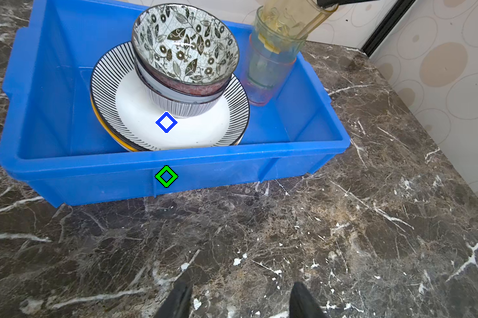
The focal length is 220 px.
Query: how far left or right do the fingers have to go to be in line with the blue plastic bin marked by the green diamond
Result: 7.8 cm to the left
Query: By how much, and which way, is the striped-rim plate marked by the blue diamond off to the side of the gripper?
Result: 9.6 cm to the left
